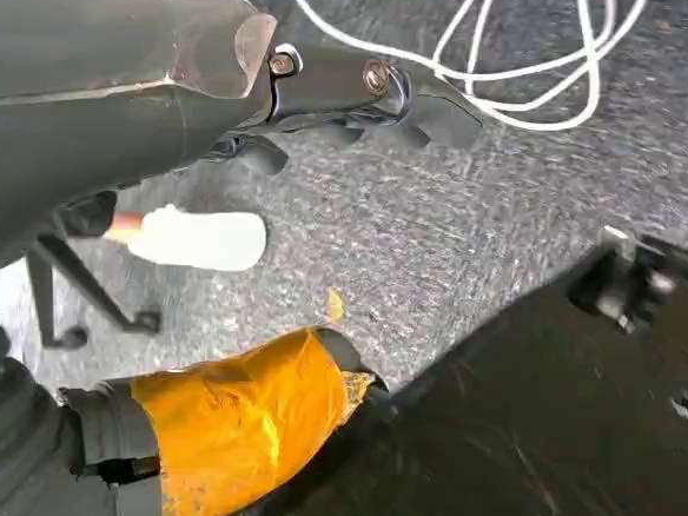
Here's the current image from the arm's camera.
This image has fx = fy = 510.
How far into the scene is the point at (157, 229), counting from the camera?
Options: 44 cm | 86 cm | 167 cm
86 cm
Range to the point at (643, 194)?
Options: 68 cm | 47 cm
47 cm
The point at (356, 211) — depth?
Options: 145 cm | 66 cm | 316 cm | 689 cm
66 cm
